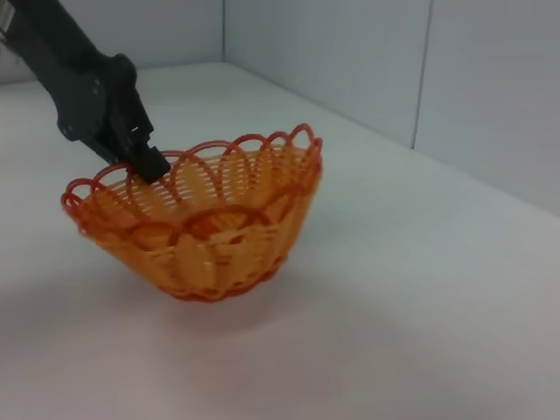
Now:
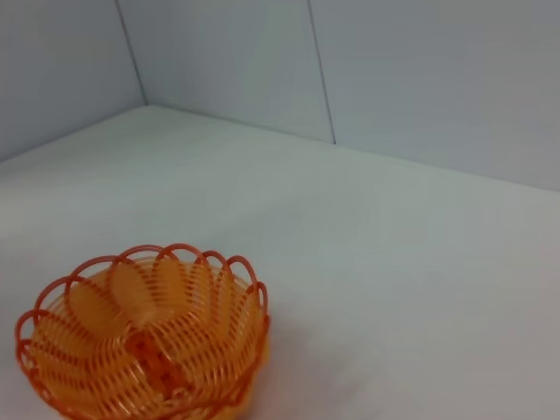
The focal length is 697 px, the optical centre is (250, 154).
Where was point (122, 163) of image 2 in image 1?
[193, 111]
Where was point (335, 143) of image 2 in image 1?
[414, 148]
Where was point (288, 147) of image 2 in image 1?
[364, 139]
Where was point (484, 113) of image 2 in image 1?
out of view
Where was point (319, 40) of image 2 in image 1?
[431, 40]
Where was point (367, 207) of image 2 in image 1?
[441, 220]
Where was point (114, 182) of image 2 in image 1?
[183, 128]
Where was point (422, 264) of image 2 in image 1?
[492, 292]
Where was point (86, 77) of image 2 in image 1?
[175, 19]
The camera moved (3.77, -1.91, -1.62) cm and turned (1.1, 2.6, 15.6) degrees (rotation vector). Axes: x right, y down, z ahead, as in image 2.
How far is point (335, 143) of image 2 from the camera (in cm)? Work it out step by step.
In image 1: (414, 148)
Lens distortion: small
Without the rotation = (414, 148) rotated by (-1.1, -2.6, -15.6) degrees = (375, 122)
Disparity in x = 375 - 335 = 40 px
Pixels from centre = 375 - 250 = 125 px
Depth = (focal length × move right - pixels from centre × move ahead) / disparity = (697 × 3.77 - 125 × (-1.62)) / 40 = (2627.69 - (-202.5)) / 40 = 2830.19 / 40 = 70.8 cm
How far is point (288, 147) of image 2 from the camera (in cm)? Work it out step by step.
In image 1: (364, 139)
Lens distortion: small
Without the rotation = (364, 139) rotated by (-1.1, -2.6, -15.6) degrees = (326, 127)
Disparity in x = 326 - 288 = 38 px
Pixels from centre = 326 - 250 = 76 px
Depth = (focal length × move right - pixels from centre × move ahead) / disparity = (697 × 3.77 - 76 × (-1.62)) / 38 = (2627.69 - (-123.12)) / 38 = 2750.81 / 38 = 72.4 cm
